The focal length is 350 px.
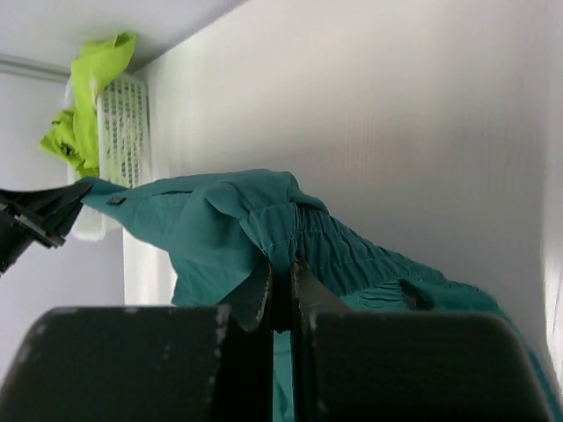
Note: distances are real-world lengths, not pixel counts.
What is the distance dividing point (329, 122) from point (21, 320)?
800 mm

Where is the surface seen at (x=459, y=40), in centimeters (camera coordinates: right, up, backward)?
(14.2, 14.7, -28.1)

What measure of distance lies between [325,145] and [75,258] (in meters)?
0.714

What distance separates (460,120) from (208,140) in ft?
1.334

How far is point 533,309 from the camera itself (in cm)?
24.9

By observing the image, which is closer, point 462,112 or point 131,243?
point 462,112

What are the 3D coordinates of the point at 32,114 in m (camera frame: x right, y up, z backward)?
(-0.564, 0.222, -0.729)

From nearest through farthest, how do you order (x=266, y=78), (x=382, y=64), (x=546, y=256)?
(x=546, y=256), (x=382, y=64), (x=266, y=78)

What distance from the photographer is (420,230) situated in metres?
0.310

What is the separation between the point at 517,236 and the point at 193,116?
0.524 metres

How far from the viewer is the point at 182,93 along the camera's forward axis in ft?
2.059

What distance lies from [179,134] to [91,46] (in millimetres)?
199

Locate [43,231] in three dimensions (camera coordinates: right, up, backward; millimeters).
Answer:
(-329, -21, -447)

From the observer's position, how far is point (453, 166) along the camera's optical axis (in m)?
0.288

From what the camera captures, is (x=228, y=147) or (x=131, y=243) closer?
(x=228, y=147)

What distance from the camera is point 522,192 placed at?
252 millimetres

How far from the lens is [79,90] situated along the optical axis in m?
0.607

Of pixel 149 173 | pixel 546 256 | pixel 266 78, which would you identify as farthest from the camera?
pixel 149 173

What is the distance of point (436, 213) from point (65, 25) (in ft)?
1.942

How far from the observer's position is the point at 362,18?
1.145ft

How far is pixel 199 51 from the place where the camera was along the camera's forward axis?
1.868ft

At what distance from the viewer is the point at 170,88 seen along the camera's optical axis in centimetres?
66.0

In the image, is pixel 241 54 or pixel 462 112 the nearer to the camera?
pixel 462 112
